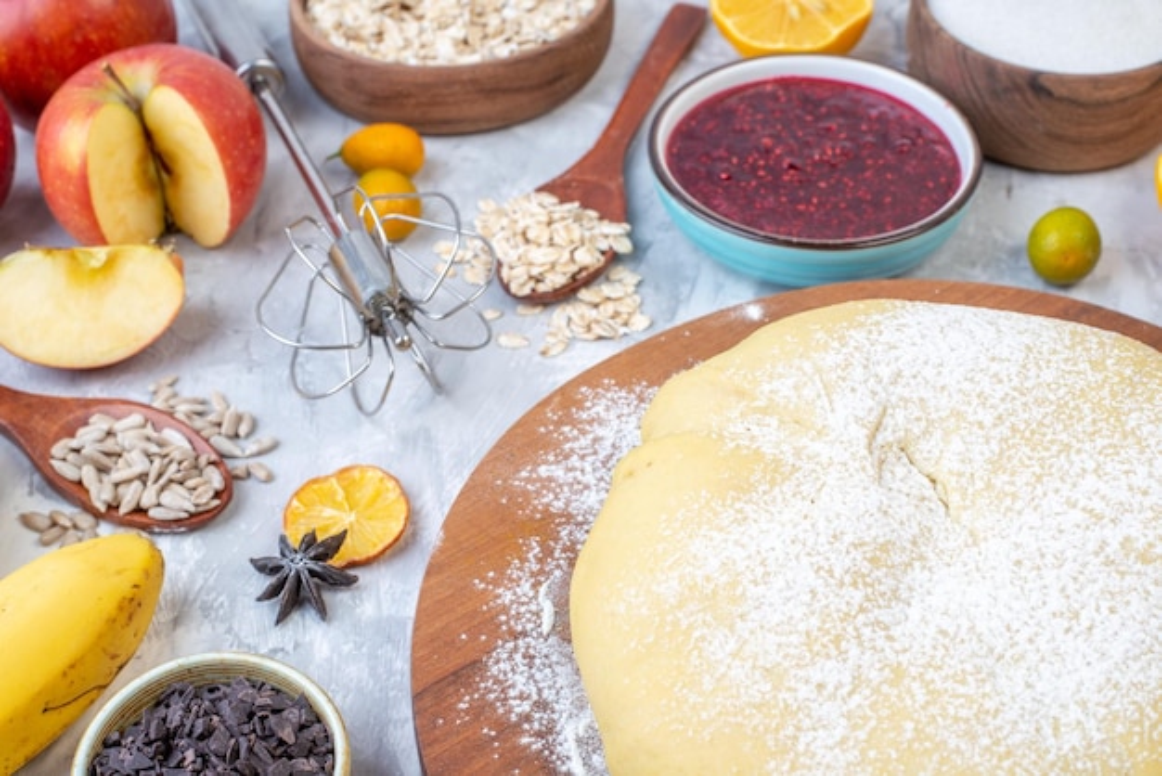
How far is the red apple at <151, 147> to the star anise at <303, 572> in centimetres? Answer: 19.4 centimetres
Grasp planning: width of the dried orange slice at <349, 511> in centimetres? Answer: 4.1 centimetres
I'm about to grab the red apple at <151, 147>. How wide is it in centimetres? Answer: 8.2 centimetres
